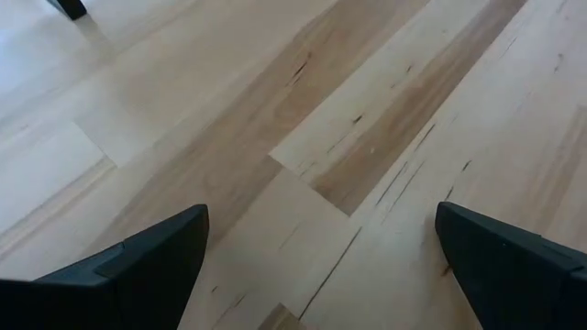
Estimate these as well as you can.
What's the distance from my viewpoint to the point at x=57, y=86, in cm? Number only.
15.8
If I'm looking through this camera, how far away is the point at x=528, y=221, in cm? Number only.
11.5
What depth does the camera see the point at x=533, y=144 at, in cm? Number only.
13.1
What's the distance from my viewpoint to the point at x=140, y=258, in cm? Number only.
6.8
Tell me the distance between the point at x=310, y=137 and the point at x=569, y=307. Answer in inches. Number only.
3.9
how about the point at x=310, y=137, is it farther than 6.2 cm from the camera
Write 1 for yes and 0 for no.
1
